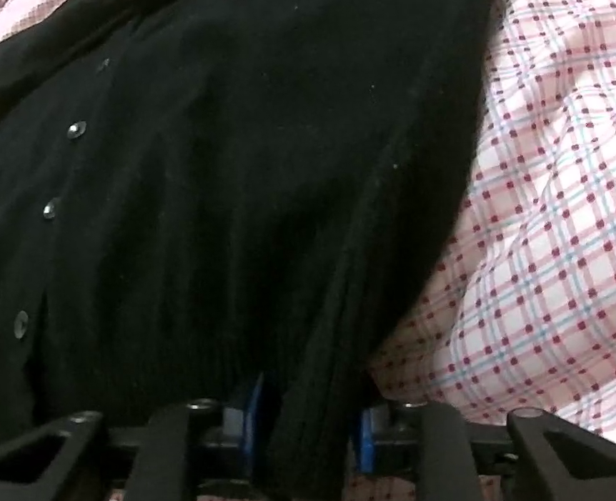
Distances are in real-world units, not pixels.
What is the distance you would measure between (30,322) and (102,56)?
192mm

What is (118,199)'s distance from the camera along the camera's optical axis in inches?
7.90

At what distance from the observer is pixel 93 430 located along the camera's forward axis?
3.23 inches

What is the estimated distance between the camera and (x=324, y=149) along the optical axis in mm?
167

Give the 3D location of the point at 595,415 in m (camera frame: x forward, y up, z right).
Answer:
(0.113, -0.041, 0.071)

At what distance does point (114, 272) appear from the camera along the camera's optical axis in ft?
0.617

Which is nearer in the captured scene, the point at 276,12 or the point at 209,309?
the point at 209,309

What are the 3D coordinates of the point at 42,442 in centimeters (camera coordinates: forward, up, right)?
(7.8, -3.2, -4.5)

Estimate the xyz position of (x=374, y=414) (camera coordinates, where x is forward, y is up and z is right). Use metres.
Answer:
(0.100, -0.032, 0.013)

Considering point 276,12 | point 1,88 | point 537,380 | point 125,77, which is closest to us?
point 537,380

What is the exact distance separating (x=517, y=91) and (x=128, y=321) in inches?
5.87

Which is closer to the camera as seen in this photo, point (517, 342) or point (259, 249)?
point (517, 342)

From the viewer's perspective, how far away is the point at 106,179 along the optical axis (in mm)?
214

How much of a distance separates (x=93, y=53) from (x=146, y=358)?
253 millimetres

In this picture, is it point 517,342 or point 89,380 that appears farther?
point 89,380

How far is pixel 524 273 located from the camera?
125mm

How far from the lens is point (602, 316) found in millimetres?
114

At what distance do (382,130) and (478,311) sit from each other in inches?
2.51

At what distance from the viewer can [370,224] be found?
13.5 centimetres

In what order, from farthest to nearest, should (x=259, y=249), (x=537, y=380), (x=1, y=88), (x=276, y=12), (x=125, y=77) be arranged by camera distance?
(x=1, y=88)
(x=125, y=77)
(x=276, y=12)
(x=259, y=249)
(x=537, y=380)

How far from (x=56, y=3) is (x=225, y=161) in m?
0.508

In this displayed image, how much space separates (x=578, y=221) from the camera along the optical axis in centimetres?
12.0

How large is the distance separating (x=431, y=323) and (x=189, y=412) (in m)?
0.073
